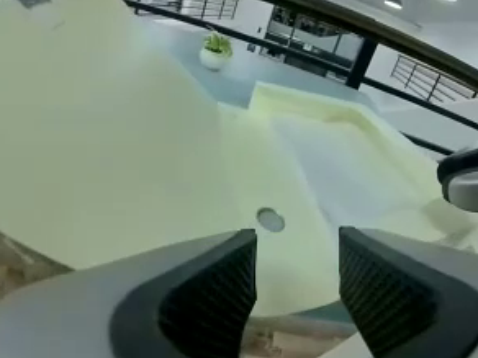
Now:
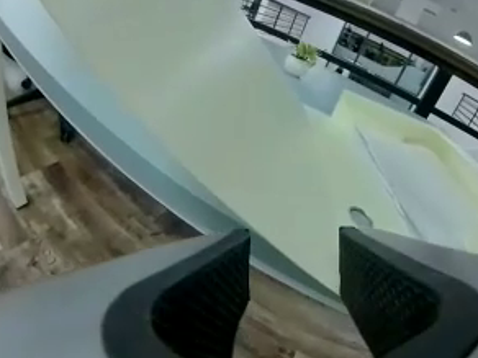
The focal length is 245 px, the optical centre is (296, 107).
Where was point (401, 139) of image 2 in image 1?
[324, 120]
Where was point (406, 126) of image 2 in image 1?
[327, 108]
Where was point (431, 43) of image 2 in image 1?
[355, 15]
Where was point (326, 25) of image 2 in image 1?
[254, 6]
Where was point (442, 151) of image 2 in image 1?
[366, 127]
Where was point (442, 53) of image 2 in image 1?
[367, 24]
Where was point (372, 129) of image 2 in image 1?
[292, 116]
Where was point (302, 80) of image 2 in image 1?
[221, 73]
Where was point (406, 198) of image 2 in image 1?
[324, 185]
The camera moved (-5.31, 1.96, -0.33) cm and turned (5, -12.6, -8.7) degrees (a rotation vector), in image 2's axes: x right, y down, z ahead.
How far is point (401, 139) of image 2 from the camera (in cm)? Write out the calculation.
Same point in image 1: (324, 120)
Lens distortion: too large to triangulate
Estimated depth ≈ 45.1 cm
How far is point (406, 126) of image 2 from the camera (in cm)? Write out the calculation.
Same point in image 1: (327, 108)
Lens distortion: too large to triangulate
Estimated depth ≈ 44.5 cm
